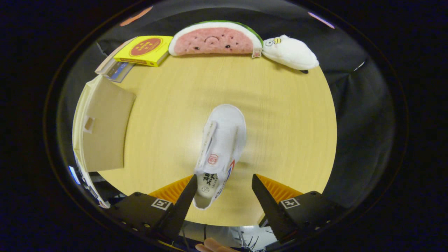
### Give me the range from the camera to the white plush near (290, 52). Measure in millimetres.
211 millimetres

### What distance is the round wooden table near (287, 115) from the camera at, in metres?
0.263 metres

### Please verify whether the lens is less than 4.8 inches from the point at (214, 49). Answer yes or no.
no

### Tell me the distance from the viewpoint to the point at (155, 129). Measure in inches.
9.6 inches

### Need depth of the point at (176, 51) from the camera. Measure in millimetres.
245 millimetres

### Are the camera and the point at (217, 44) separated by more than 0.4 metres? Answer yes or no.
no

